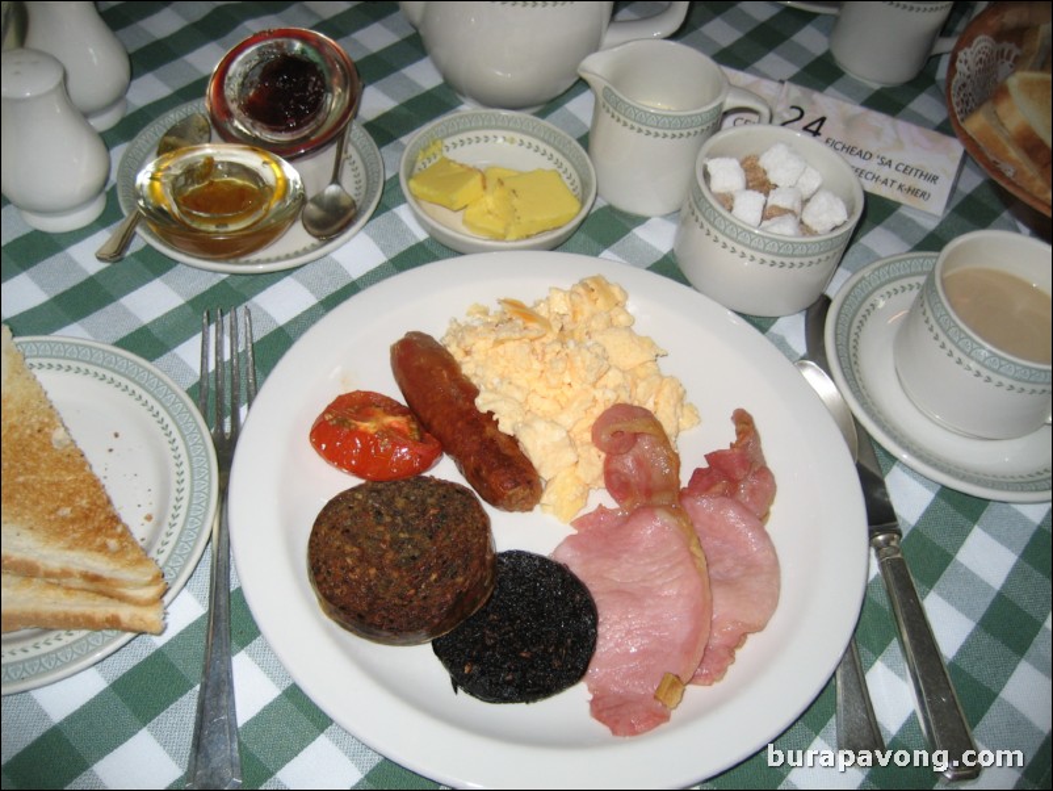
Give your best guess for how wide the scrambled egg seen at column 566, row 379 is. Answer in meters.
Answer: About 0.100 m
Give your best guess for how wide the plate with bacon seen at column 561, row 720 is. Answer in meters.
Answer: About 0.241 m
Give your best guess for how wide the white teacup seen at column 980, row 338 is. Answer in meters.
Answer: About 0.081 m
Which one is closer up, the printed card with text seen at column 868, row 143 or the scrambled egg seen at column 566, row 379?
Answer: The scrambled egg
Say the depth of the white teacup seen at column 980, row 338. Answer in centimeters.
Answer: About 38.7 cm
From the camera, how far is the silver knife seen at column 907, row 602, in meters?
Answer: About 0.392 m
